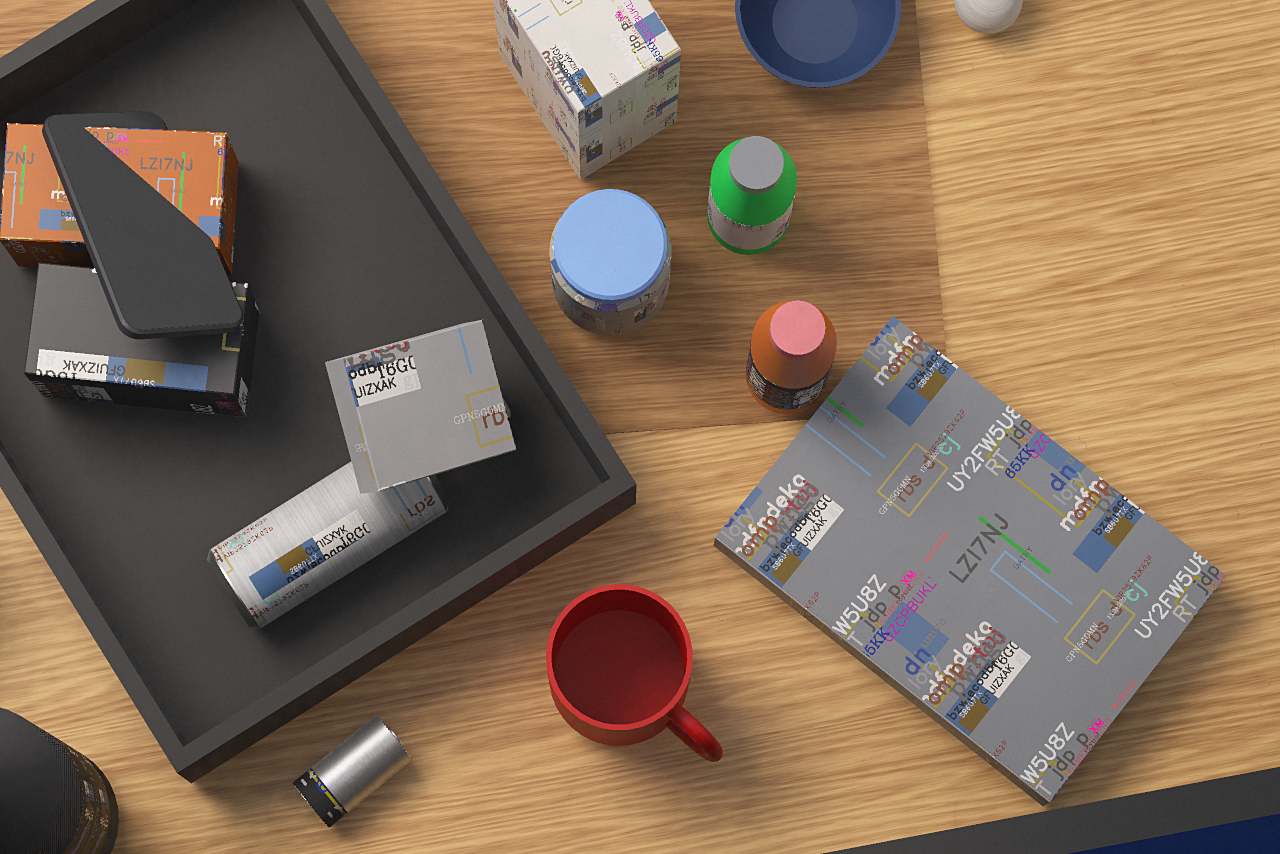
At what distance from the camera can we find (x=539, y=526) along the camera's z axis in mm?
2162

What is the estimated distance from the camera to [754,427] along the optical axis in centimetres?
225.0

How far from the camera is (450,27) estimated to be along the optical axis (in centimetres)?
228.7

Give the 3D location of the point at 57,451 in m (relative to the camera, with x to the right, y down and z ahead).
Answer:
(-0.336, 0.014, 2.240)

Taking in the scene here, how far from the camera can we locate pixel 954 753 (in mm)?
2220

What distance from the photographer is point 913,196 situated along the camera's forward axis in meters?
2.272

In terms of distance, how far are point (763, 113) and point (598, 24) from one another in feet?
0.617

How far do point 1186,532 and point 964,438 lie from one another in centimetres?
14.4

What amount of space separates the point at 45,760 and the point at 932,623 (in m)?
0.520

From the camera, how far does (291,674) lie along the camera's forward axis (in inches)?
87.38

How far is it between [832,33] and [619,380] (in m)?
0.242

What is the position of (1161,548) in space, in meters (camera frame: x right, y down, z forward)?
(0.296, 0.069, 2.203)

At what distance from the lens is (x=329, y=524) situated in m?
2.181

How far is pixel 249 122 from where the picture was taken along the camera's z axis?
2.273 metres
